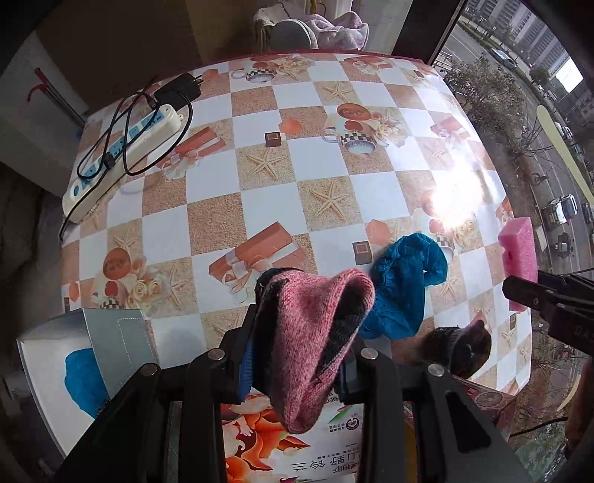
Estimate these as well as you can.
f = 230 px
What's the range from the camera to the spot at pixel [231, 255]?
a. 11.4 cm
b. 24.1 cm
b.
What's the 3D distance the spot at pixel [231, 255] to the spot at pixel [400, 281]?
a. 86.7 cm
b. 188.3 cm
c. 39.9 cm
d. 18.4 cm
d.
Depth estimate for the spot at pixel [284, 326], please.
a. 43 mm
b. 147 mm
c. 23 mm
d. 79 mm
d.
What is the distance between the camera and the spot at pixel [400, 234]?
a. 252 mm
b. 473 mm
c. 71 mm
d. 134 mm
a.
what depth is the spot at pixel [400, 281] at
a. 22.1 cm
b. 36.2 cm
a.
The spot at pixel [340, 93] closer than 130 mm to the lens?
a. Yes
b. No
b.
